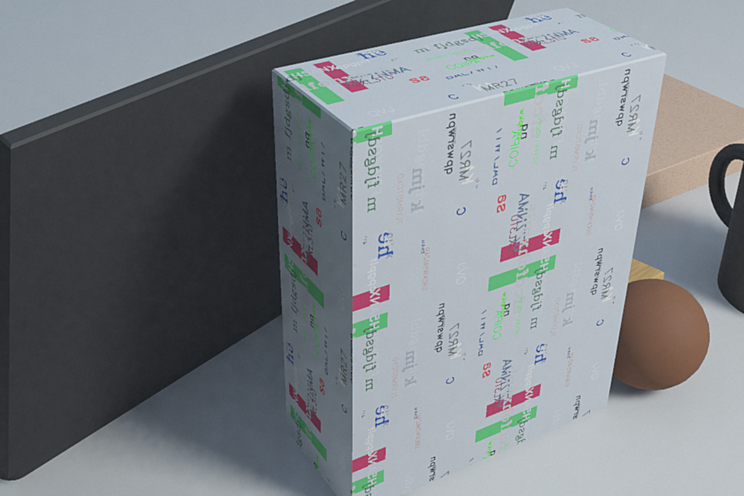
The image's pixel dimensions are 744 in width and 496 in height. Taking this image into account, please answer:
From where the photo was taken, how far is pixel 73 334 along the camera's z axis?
0.439 m

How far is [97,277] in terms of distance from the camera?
1.400 feet

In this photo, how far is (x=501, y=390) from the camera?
1.566ft

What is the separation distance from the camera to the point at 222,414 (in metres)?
0.521

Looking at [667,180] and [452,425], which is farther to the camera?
[667,180]

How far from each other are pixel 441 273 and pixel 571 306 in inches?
3.33

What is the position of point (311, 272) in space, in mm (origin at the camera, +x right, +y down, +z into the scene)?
(-25, 10, 430)

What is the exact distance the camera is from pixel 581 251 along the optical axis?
460mm

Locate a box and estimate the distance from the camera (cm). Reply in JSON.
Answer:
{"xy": [456, 240], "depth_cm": 41.6}

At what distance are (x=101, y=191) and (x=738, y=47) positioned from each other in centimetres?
72.1

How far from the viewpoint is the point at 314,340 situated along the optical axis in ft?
1.467

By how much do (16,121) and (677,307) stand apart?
527 mm

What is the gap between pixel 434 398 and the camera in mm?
455

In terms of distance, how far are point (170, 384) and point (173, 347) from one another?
0.099 ft

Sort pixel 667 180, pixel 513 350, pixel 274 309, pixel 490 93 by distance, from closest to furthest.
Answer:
pixel 490 93
pixel 513 350
pixel 274 309
pixel 667 180

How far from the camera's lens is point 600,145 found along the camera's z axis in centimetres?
43.3

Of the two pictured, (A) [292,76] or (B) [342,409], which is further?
(B) [342,409]

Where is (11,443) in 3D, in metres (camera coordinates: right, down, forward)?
(-0.157, 0.085, 0.455)
